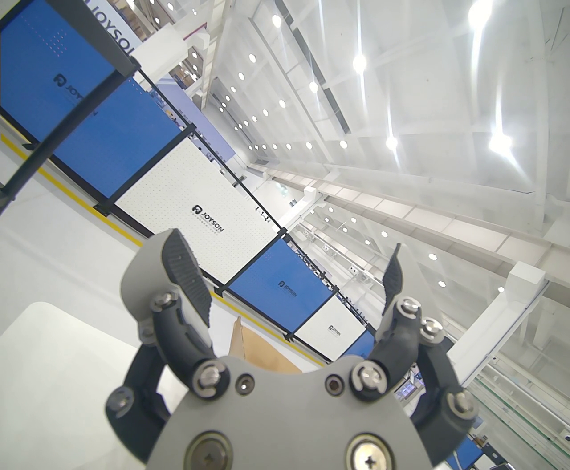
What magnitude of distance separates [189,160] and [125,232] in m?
0.945

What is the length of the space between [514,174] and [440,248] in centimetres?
355.8

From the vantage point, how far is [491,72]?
4422 mm

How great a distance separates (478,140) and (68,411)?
28.312 ft

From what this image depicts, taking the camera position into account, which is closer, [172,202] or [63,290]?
[63,290]

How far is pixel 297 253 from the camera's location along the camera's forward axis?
301.3 cm

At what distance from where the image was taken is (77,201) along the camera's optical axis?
174.0 cm

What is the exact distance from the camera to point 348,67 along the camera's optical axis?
7.106 metres

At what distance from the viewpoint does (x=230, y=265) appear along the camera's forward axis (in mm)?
2692

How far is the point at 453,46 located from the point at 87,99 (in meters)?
7.417

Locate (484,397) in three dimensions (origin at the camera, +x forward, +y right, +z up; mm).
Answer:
(7025, 7105, -5972)

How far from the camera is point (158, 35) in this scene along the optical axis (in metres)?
6.541

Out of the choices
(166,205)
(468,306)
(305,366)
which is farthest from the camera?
(468,306)

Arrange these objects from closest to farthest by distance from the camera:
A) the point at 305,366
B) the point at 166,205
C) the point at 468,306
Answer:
the point at 166,205, the point at 305,366, the point at 468,306

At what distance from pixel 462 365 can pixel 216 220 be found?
7.964 m

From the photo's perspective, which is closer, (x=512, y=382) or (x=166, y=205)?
(x=166, y=205)

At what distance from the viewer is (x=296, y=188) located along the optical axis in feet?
42.910

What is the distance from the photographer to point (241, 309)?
2.921m

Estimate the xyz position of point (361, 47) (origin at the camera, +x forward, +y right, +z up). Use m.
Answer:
(6.266, 2.184, 5.817)

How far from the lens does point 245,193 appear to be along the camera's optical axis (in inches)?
100.17

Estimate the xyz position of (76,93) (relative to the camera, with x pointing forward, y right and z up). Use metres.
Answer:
(0.345, -0.383, 0.253)

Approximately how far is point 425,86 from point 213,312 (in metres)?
7.866

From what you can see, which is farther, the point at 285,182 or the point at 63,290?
the point at 285,182
